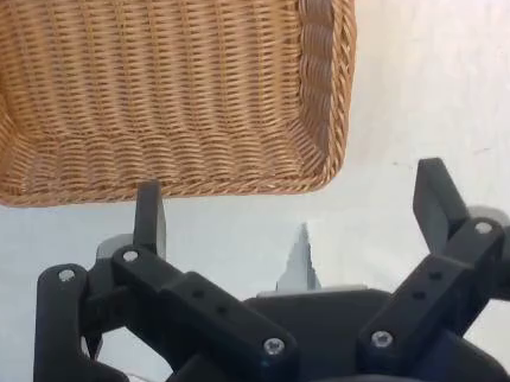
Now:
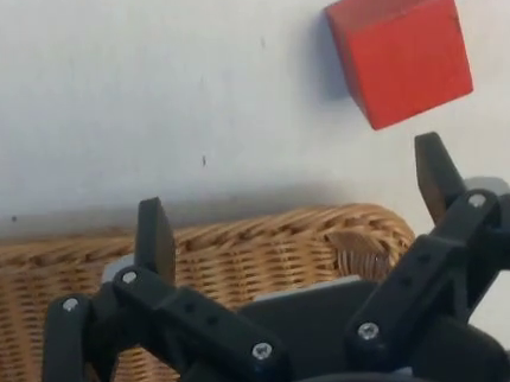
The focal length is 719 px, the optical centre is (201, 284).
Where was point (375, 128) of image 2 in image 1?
out of view
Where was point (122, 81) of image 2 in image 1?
out of view
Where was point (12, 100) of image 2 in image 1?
out of view
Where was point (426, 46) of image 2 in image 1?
out of view
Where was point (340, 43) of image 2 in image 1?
out of view
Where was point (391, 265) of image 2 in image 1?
out of view
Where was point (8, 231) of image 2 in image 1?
out of view
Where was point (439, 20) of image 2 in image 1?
out of view
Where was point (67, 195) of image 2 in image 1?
out of view
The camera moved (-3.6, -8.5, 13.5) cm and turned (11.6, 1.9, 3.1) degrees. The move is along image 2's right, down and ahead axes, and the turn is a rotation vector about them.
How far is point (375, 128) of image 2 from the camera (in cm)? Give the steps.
Same point in image 1: out of view, so can't triangulate
Depth by eye ≈ 34.3 cm
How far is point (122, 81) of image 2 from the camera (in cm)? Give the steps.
Same point in image 1: out of view, so can't triangulate
Depth by eye ≈ 37.2 cm
